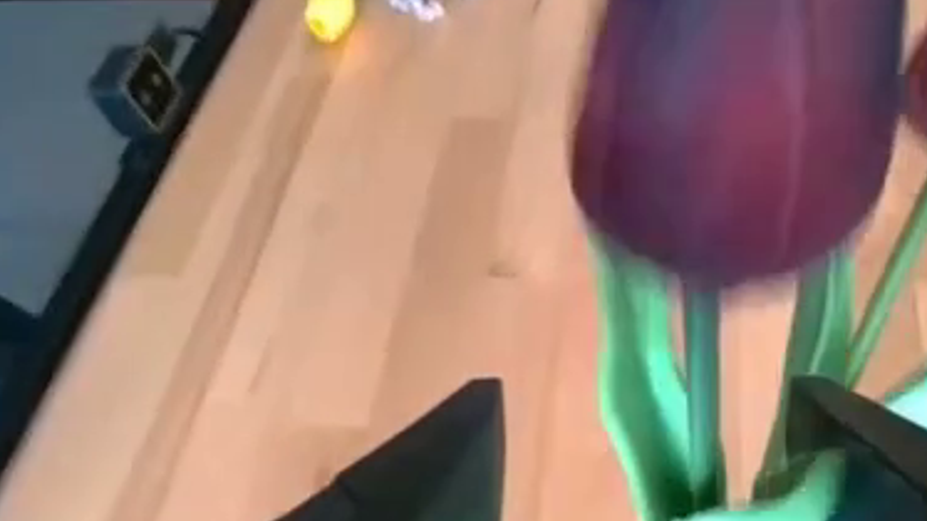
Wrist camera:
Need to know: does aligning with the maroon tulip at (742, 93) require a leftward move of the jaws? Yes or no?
No.
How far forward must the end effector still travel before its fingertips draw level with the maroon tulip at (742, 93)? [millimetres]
9
